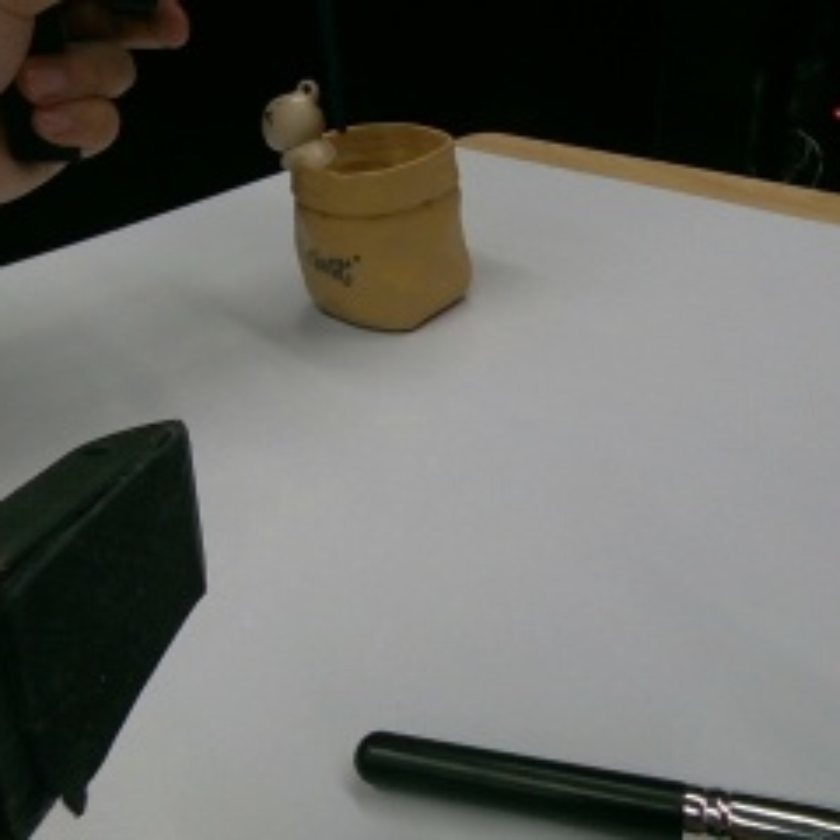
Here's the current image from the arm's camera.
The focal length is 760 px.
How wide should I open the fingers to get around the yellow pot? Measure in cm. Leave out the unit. 7.9
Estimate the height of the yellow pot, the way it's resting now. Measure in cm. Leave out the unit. 7.3
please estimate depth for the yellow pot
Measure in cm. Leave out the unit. 33.0
